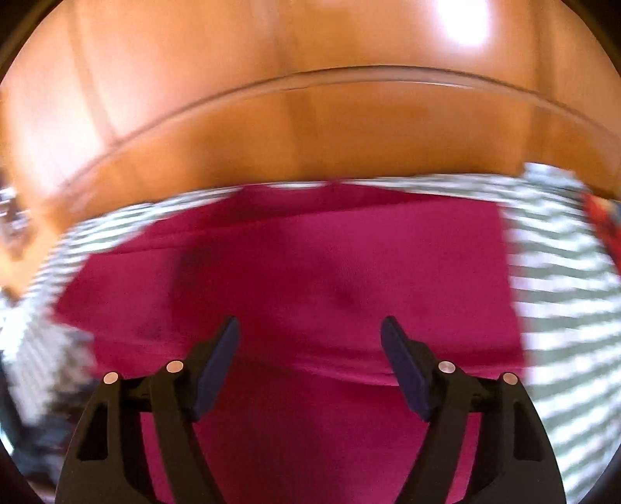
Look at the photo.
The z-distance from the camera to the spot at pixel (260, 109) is 11.6 inches.
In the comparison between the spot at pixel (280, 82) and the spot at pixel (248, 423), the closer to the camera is the spot at pixel (248, 423).
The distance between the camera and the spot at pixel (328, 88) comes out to 10.2 inches.
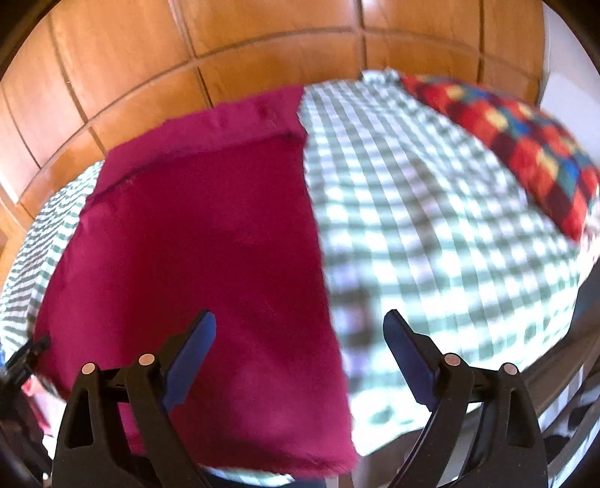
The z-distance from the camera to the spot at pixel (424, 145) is 8.9 inches.
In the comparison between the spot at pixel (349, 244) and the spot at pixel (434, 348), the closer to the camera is the spot at pixel (434, 348).
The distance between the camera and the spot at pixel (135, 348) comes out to 4.9 inches.
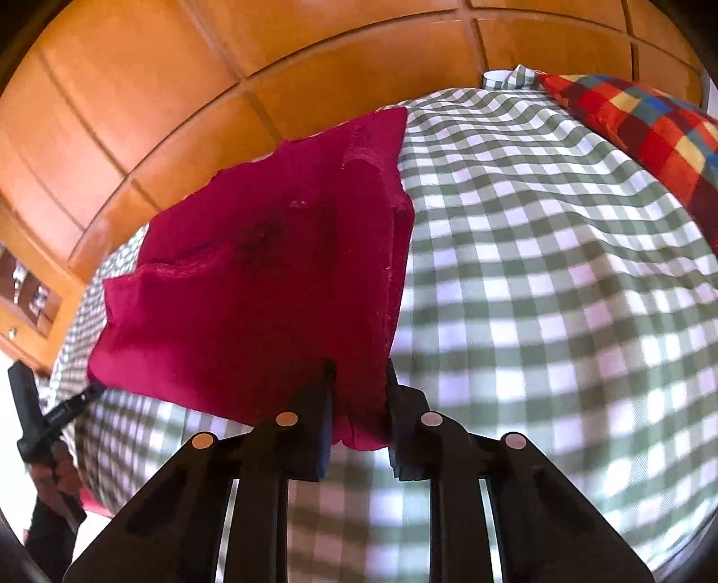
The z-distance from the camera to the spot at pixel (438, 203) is 7.8 inches.
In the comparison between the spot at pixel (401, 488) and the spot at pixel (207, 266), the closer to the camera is the spot at pixel (401, 488).
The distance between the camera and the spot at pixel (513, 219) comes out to 6.5 inches.
